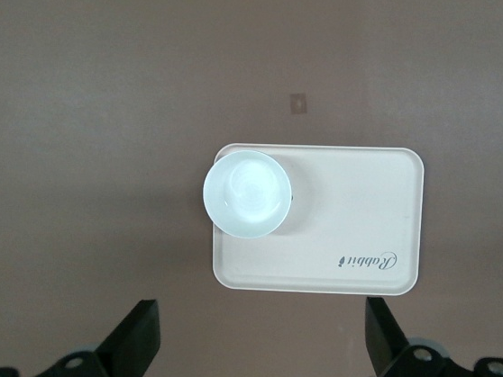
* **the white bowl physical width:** 12 centimeters
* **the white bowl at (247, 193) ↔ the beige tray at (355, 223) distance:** 17 centimeters
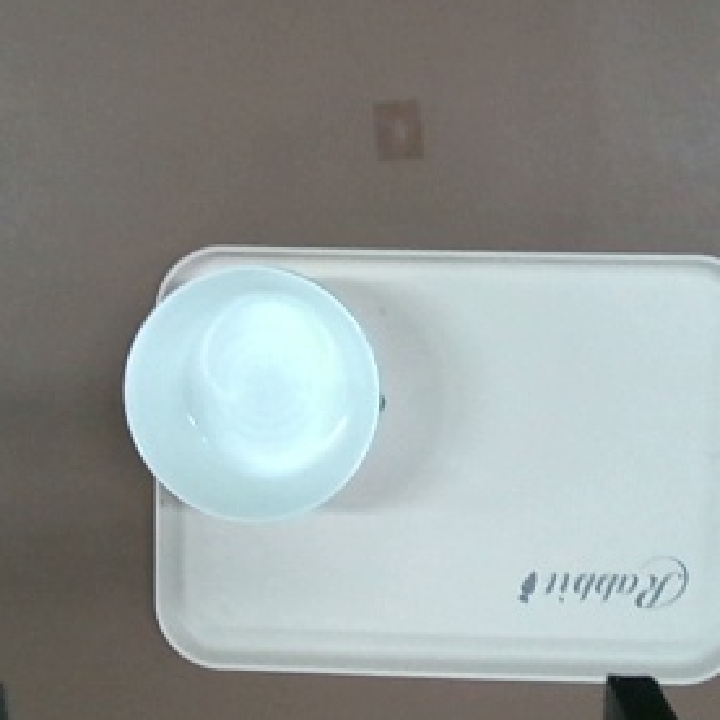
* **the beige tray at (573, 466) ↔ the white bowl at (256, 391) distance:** 17 centimeters
